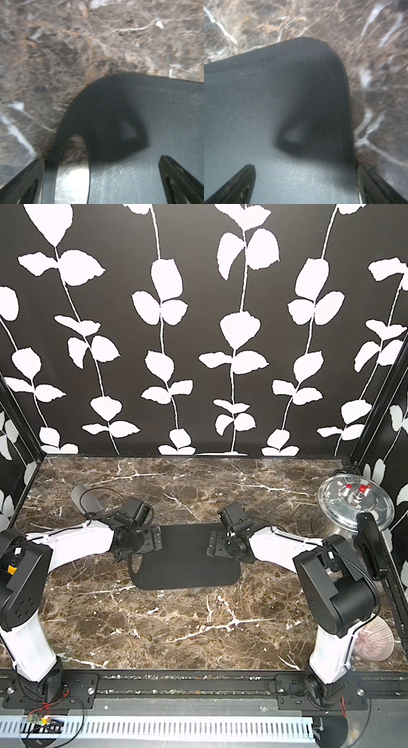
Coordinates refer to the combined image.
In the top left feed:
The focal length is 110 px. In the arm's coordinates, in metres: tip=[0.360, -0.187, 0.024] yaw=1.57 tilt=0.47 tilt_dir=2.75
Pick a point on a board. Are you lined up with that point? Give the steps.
Board: pixel (186, 115)
Spot straight below the gripper: (98, 159)
Error right in the picture ≈ 0.089 m
Error up in the picture ≈ 0.035 m
Picture right, in the arm's axes = (cos(yaw), sin(yaw)) = (cos(1.57), sin(1.57)) = (0.001, 1.000)
Picture up, in the arm's axes = (-sin(yaw), cos(yaw)) = (-1.000, 0.001)
Move = error right * picture right + error up * picture up = 0.089 * (0.001, 1.000) + 0.035 * (-1.000, 0.001) = (-0.035, 0.089) m
Target = tip + move = (0.360, -0.187) + (-0.035, 0.089) = (0.325, -0.098) m
Length of the move = sqrt((-0.035)^2 + 0.089^2) = 0.096 m
Lined up (within 0.02 m)? 0.096 >= 0.02, so no
